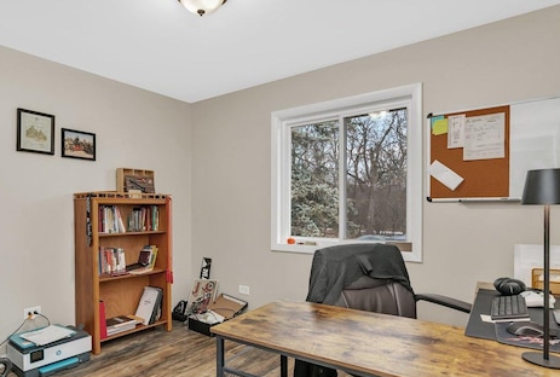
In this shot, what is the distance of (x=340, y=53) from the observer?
127 inches

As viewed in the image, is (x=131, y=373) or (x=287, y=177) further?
(x=287, y=177)

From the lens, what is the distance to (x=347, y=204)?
3493mm

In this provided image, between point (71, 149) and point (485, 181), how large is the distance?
3.39 metres

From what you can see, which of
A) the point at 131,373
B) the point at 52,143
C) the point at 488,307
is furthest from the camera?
the point at 52,143

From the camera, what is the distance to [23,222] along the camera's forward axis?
2.76m

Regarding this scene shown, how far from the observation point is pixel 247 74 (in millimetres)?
3585

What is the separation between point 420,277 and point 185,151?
2.86 m

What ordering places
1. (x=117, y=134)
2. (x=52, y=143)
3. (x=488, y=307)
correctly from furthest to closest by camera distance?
(x=117, y=134)
(x=52, y=143)
(x=488, y=307)

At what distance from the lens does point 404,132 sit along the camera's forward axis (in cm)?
326

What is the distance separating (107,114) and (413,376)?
3.44m

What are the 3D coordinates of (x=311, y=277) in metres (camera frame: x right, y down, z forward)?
(0.16, 0.47, 1.88)

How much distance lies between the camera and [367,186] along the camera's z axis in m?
3.41

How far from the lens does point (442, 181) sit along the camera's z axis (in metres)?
2.93

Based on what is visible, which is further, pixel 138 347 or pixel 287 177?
pixel 287 177

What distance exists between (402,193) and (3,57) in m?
3.44

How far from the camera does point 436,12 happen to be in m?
2.65

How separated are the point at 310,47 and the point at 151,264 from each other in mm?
2497

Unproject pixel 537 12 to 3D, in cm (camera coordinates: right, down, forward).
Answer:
(167, -114, 271)

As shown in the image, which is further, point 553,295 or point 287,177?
point 287,177

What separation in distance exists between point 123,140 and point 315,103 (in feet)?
6.40

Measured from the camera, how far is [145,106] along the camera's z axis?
386 cm

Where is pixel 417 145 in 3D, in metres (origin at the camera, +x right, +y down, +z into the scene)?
(1.07, -0.33, 3.04)
